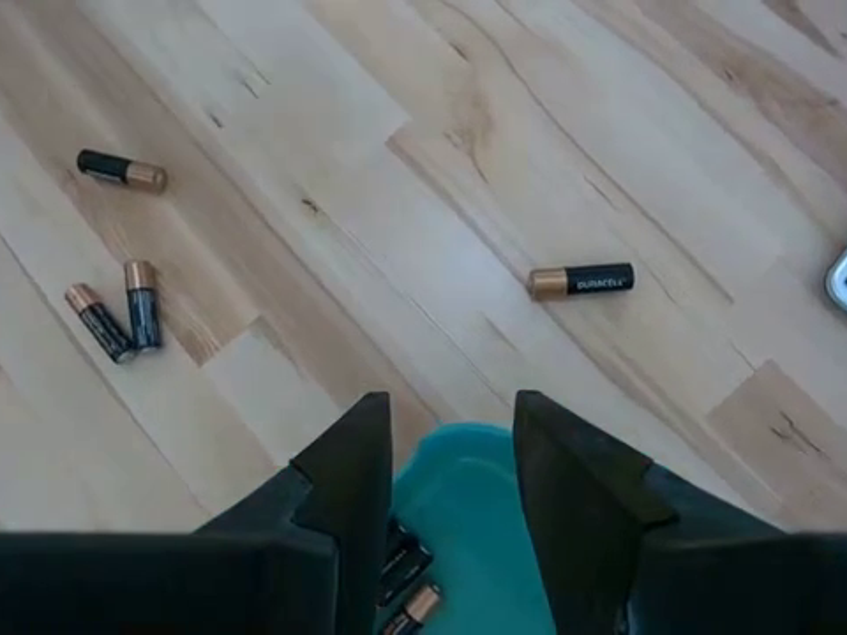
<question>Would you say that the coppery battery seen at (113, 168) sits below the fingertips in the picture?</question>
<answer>No.</answer>
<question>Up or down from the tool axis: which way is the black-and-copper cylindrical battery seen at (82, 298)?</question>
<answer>Down.</answer>
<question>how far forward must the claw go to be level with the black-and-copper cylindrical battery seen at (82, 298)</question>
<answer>19.7 cm.</answer>
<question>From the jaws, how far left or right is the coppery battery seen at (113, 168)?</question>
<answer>Left 16.7 cm.</answer>
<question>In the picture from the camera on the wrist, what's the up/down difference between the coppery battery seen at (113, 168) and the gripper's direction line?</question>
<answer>Up 2.5 cm.</answer>
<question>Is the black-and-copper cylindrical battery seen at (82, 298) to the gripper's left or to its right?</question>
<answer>Left.</answer>
